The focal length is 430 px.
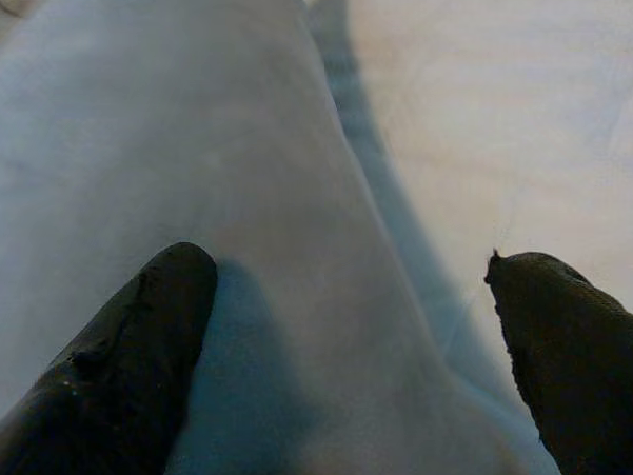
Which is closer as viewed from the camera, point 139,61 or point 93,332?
point 93,332

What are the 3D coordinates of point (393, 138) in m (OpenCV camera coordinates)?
(0.043, -0.055, 0.233)

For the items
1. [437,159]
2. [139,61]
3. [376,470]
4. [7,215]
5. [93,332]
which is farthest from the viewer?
[437,159]

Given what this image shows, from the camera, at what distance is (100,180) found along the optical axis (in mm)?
125

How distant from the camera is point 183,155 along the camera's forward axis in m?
0.128

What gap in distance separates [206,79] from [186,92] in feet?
0.036

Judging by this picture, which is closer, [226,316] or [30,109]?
[226,316]

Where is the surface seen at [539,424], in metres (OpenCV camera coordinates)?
(0.043, 0.036, 0.080)

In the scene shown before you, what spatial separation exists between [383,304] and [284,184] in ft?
0.154

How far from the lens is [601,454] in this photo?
0.214 feet

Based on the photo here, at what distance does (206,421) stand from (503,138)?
0.176 metres

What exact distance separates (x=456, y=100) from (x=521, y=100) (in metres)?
0.033

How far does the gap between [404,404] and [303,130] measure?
98 millimetres

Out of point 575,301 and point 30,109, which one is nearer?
point 575,301

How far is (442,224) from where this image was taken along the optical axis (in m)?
0.191

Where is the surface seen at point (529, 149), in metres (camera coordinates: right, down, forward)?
(0.095, -0.039, 0.186)

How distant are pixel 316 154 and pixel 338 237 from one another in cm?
3.7

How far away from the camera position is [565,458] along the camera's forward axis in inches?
2.87

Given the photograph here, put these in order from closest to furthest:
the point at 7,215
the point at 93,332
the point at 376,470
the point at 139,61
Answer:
the point at 93,332
the point at 376,470
the point at 7,215
the point at 139,61

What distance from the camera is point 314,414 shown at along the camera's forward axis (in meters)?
0.096

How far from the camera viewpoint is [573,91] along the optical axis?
7.29 inches

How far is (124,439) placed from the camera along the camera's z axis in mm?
63

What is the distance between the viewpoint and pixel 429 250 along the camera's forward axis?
0.186 metres
